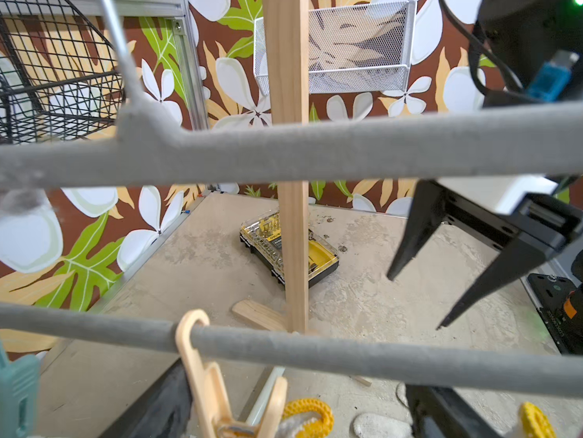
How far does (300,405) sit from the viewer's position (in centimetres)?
9.3

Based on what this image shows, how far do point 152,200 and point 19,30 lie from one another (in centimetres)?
31.0

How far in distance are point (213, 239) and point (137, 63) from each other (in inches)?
13.43

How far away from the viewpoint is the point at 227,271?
0.501m

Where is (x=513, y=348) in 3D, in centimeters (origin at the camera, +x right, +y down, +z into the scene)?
(32.8, 17.9, 37.4)

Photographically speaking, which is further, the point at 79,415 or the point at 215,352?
the point at 79,415

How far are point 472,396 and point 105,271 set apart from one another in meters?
0.604

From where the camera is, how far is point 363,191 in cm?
69.6

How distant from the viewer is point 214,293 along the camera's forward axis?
46.2 cm

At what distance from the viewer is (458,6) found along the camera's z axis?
1.481 feet

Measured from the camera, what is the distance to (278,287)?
47.0cm

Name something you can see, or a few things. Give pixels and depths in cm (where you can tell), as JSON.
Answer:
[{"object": "peach clip", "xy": [209, 390], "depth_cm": 8.6}, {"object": "grey hanger", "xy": [336, 148]}, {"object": "yellow-cuffed glove", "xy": [308, 422]}]

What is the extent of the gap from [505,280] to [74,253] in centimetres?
55.0

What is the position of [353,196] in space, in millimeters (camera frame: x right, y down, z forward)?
(171, -57, 712)

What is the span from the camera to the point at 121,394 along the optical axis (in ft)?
1.114

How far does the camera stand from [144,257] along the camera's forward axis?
55.5 centimetres

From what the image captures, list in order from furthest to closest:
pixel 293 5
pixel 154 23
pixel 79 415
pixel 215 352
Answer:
pixel 154 23, pixel 79 415, pixel 293 5, pixel 215 352

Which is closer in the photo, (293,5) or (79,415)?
(293,5)
